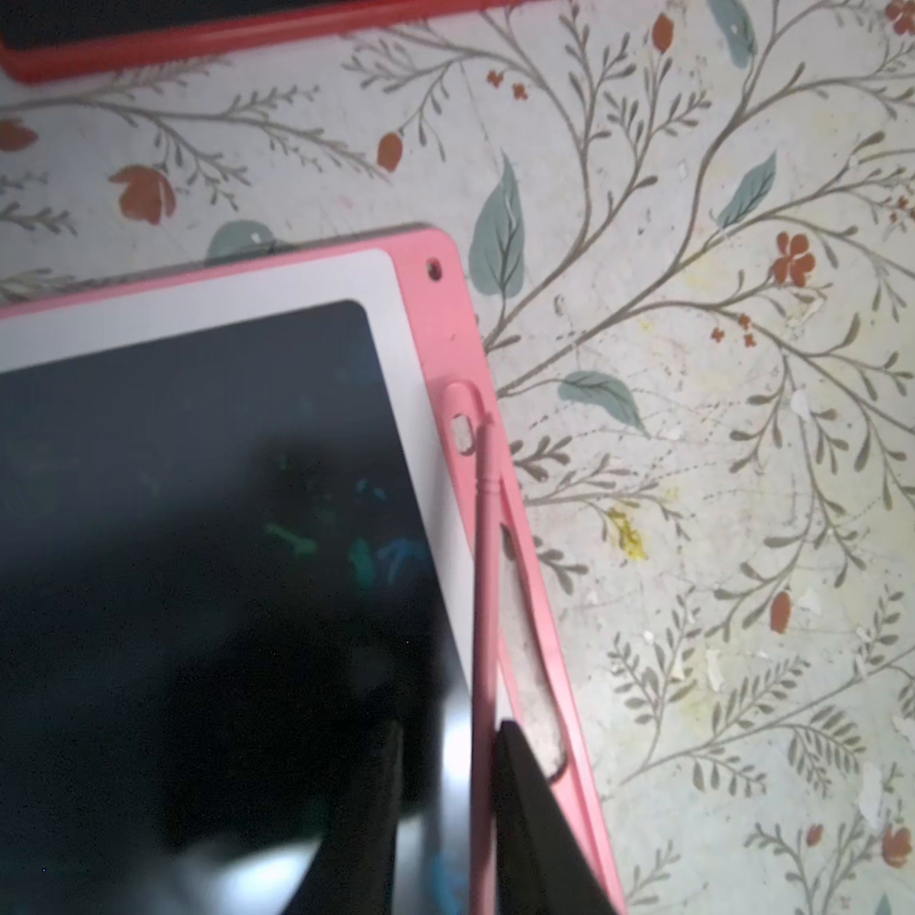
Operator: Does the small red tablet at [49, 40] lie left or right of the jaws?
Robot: left
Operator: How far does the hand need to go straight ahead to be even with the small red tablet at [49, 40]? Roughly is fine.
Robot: approx. 2 inches
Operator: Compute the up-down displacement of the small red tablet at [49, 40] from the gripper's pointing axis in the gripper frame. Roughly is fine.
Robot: up 4 inches
